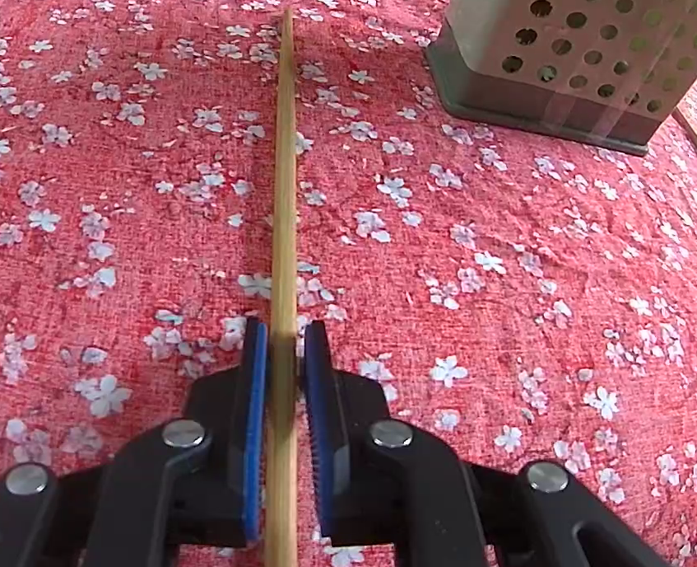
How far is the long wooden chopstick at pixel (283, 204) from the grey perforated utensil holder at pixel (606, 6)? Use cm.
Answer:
15.2 centimeters
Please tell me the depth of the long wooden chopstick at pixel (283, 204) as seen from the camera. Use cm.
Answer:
15.4 centimeters
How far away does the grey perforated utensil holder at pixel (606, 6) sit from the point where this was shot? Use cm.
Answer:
16.2 centimeters
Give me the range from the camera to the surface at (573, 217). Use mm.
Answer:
193 millimeters
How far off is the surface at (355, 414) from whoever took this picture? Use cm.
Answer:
8.7 centimeters
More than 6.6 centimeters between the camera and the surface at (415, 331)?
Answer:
Yes
